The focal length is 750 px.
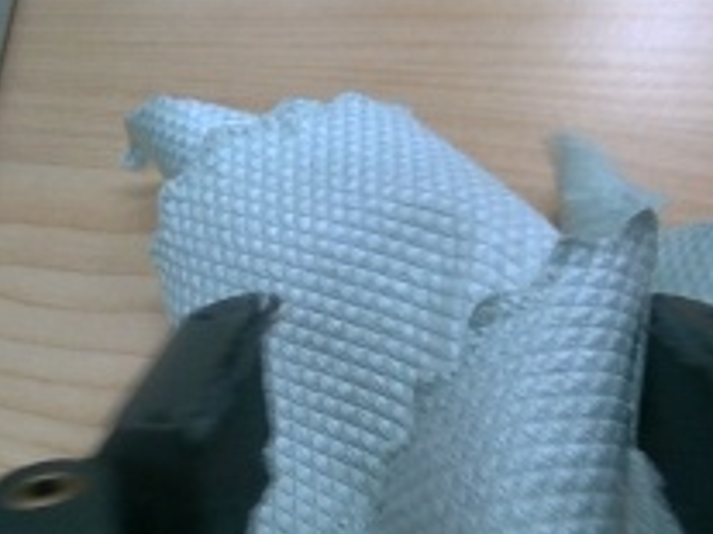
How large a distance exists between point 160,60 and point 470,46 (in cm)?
8.4

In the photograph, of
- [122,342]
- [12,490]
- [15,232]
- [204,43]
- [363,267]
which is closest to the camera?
[12,490]

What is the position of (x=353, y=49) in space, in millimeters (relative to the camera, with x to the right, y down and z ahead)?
(0, -57, 202)

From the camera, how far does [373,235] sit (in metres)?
0.112

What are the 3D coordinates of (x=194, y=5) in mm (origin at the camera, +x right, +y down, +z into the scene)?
(-46, -76, 224)

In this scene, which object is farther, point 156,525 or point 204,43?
point 204,43

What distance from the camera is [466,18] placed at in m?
0.203

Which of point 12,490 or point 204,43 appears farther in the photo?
point 204,43

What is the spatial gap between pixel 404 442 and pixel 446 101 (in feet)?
0.354

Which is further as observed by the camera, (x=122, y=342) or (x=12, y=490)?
(x=122, y=342)

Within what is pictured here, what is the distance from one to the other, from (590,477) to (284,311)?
0.052 m

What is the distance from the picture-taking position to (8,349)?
160 millimetres

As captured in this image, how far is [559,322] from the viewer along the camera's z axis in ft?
0.292

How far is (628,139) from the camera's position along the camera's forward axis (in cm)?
16.9

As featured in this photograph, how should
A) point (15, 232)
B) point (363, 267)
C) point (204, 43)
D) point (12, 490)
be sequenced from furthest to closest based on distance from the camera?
point (204, 43) > point (15, 232) > point (363, 267) > point (12, 490)

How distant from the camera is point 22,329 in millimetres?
163

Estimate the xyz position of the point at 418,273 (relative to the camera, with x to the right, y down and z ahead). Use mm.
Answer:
(9, 1, 104)

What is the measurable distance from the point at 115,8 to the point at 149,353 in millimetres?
123

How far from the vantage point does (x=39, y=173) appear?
0.191 meters

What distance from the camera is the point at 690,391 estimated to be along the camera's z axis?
7.7 centimetres

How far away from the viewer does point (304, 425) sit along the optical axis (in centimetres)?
11.0

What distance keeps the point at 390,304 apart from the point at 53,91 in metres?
0.146

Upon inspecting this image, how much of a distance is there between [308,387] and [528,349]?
0.119ft
